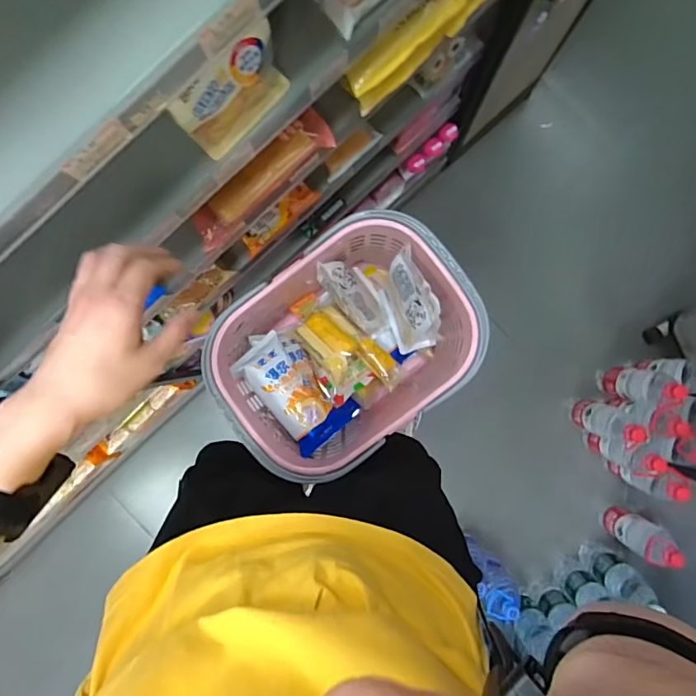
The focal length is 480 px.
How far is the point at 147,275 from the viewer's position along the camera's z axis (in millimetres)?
397

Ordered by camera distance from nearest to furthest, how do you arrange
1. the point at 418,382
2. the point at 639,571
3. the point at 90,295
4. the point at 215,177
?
the point at 90,295 → the point at 215,177 → the point at 418,382 → the point at 639,571

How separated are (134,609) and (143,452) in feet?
4.165

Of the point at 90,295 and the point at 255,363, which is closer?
the point at 90,295

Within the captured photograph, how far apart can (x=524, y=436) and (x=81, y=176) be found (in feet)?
5.188

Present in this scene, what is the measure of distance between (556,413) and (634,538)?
0.419m

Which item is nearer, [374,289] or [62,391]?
[62,391]

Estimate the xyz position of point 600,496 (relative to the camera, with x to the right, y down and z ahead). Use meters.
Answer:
(0.772, 0.455, 1.475)

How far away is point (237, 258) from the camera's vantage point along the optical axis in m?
0.906

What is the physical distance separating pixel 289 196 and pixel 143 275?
51.3cm

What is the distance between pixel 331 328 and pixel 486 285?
105.6 cm

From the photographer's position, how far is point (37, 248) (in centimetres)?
54.9

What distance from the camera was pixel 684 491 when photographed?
112.9 centimetres

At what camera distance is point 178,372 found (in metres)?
1.158

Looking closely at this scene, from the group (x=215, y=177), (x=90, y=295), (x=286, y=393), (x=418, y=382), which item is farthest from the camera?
(x=418, y=382)

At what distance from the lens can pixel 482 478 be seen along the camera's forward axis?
68.17 inches

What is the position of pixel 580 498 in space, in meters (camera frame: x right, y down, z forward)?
(0.721, 0.467, 1.499)

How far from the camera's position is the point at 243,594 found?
1.309ft

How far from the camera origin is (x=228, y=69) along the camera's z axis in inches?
17.21

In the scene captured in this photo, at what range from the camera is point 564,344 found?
1.593m

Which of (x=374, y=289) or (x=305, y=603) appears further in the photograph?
(x=374, y=289)

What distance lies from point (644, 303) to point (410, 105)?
0.984 m

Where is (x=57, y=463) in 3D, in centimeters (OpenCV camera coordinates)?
(-23.6, 9.3, 39.2)
